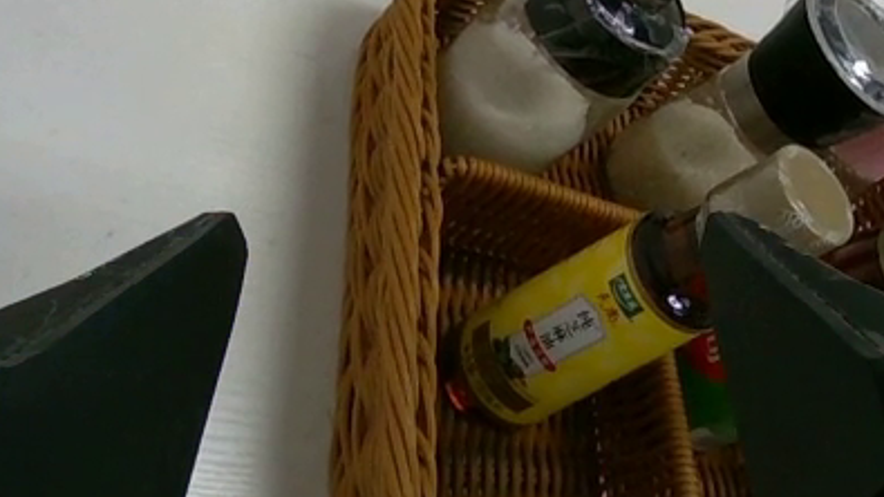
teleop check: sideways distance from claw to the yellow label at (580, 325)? Something like 1.2 in to the right.
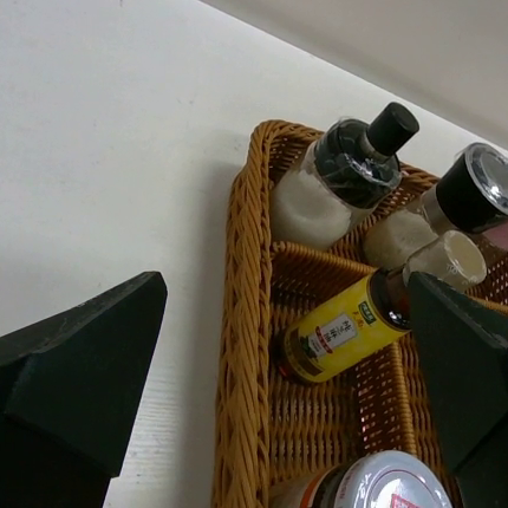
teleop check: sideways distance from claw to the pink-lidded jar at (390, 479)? Something like 1.8 in to the right.
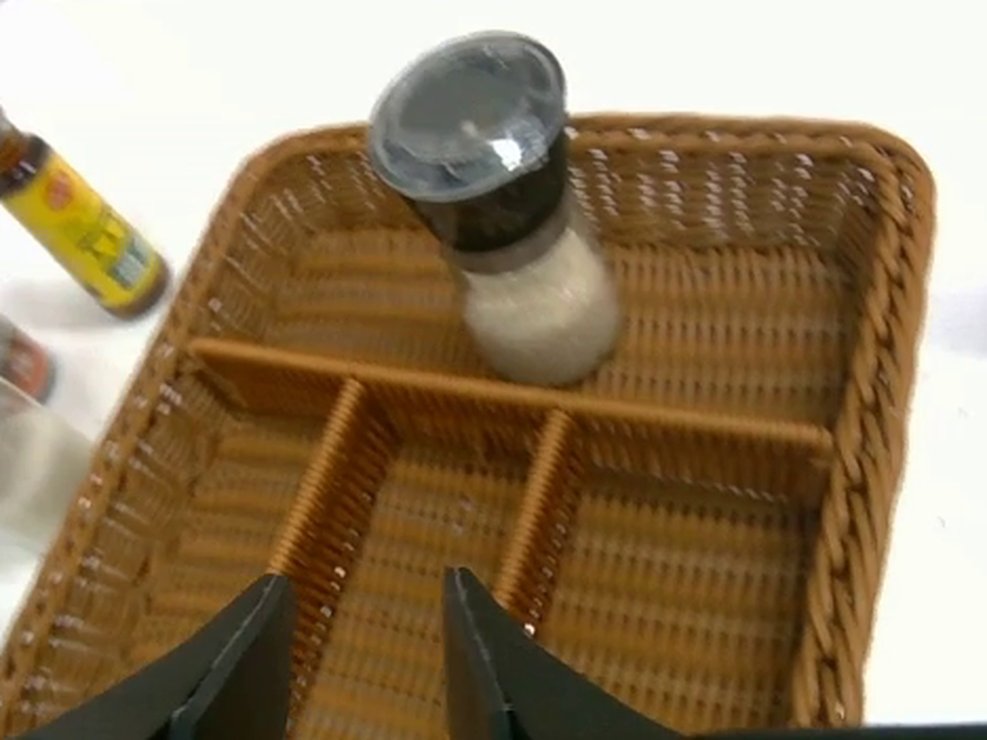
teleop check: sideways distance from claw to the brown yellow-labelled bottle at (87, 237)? Something like 5.9 in to the left.
